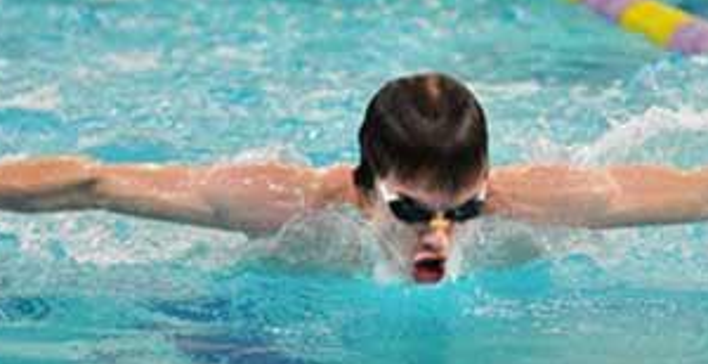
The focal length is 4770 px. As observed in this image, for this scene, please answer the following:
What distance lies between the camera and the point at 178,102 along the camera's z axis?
38.8 ft

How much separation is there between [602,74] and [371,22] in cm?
152

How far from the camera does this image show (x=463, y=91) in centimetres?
738

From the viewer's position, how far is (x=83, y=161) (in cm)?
754

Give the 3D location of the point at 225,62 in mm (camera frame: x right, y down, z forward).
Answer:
(-350, -324, 12983)

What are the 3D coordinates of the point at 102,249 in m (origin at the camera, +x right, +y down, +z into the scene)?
(-0.47, 0.13, 8.97)

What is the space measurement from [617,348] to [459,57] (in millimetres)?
5658

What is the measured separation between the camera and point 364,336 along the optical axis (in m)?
7.90

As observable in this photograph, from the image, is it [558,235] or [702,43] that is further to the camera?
[702,43]

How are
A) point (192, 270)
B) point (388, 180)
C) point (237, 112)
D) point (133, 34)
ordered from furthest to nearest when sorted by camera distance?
point (133, 34) → point (237, 112) → point (192, 270) → point (388, 180)

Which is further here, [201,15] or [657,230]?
[201,15]

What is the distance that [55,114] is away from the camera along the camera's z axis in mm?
11487

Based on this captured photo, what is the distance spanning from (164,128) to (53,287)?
274cm

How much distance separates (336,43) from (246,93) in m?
1.62

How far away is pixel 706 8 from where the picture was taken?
1515 centimetres

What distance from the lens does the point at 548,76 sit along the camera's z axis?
12.9 m

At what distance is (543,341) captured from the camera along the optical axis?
7828 mm

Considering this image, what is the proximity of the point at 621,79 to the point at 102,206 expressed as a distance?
5.42m

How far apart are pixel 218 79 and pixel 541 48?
1.63m

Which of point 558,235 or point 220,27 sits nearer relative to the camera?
point 558,235

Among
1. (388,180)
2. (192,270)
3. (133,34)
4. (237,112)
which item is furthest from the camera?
(133,34)

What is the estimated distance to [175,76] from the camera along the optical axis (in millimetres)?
12516

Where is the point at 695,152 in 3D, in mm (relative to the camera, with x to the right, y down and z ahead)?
(754, -65, 10532)
